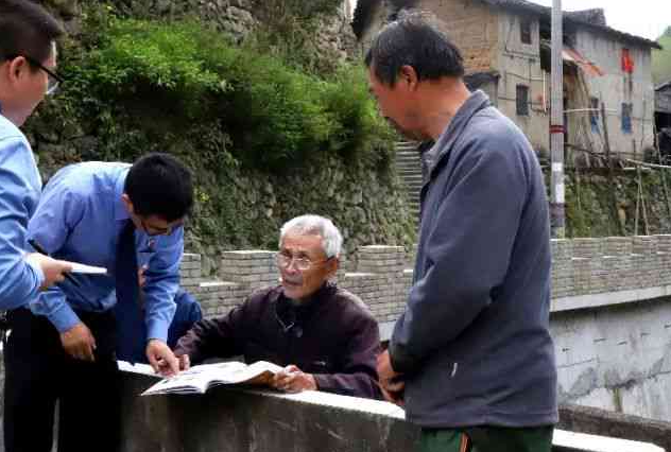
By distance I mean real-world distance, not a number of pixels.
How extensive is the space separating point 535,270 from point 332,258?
6.22 ft

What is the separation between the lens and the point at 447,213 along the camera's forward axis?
2096mm

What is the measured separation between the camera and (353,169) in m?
18.6

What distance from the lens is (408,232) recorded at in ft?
65.3

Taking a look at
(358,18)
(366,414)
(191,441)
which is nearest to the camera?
(366,414)

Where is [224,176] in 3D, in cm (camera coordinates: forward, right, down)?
(1562, -188, -83)

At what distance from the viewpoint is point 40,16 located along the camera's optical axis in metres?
2.40

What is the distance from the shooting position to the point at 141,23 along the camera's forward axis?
1502cm

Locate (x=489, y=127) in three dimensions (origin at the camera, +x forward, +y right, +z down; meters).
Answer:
(2.14, 0.35, -0.22)

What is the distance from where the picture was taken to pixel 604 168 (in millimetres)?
34248

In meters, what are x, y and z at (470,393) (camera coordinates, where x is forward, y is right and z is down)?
(2.13, 0.30, 0.37)

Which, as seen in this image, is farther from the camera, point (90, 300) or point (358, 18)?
point (358, 18)

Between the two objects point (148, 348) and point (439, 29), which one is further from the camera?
point (148, 348)

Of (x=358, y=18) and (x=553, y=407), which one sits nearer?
(x=553, y=407)

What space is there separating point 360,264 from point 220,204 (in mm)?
4790

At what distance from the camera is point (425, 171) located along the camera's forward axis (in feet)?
7.71

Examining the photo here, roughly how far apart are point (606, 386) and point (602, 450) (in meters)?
12.8

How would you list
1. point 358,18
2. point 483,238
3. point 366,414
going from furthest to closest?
point 358,18 → point 366,414 → point 483,238

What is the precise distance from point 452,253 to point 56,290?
168 cm

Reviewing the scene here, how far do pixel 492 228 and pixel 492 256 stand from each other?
6 cm

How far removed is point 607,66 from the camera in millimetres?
36762

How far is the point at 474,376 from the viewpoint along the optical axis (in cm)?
214

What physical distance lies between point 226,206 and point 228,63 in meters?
2.41
